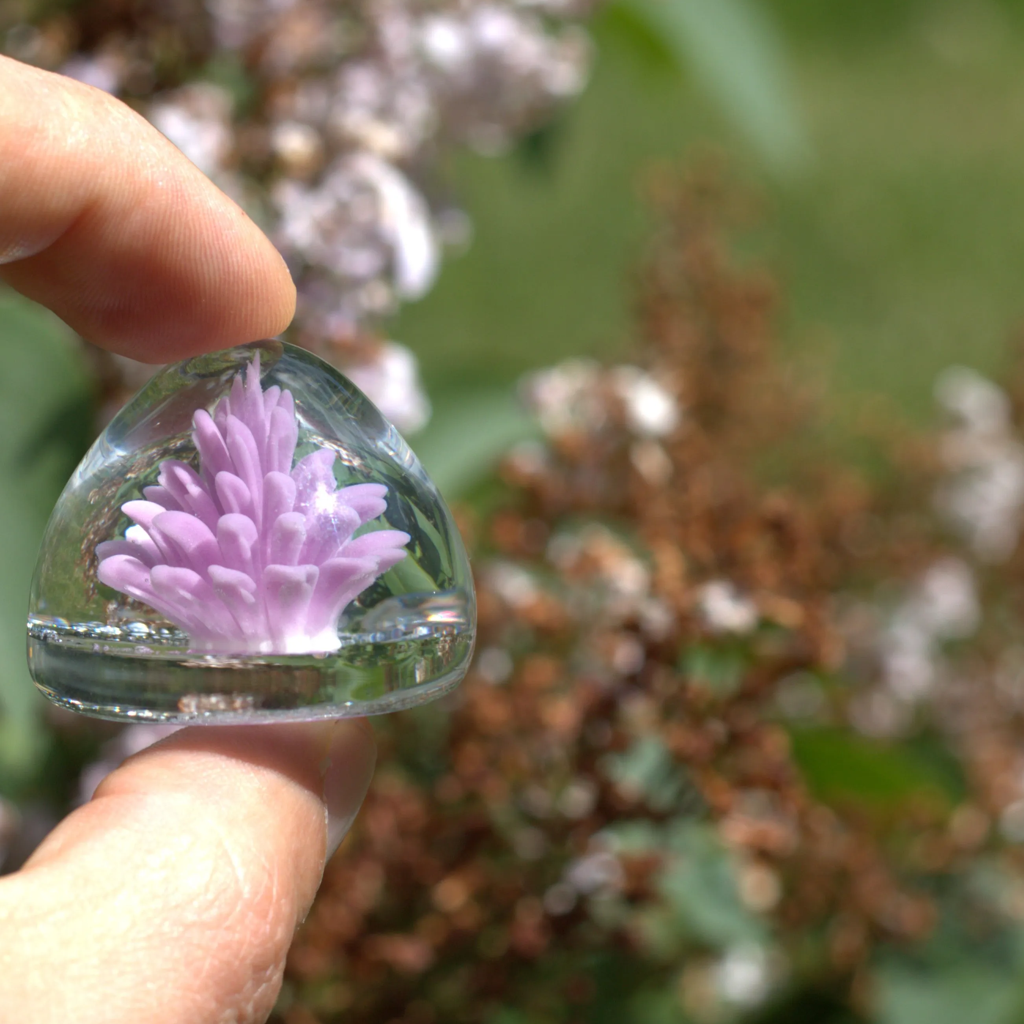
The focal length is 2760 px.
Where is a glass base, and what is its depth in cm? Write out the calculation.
Pixel: (243, 682)
Edges: (33, 674), (465, 671)
Span in the image = sqrt((465 - 33)**2 + (674 - 671)**2) = 432 px
True span ~ 3.1 cm
Depth = focal length * true span / span in the image = 2760 * 3.1 / 432 = 19.8 cm
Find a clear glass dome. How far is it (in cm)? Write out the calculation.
Pixel: (249, 554)
Edges: (38, 573), (459, 539)
Span in the image = sqrt((459 - 38)**2 + (573 - 539)**2) = 422 px
True span ~ 3.1 cm
Depth = focal length * true span / span in the image = 2760 * 3.1 / 422 = 20.3 cm
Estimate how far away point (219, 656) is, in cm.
19.6
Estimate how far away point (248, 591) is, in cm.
19.7
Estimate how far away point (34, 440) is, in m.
0.296
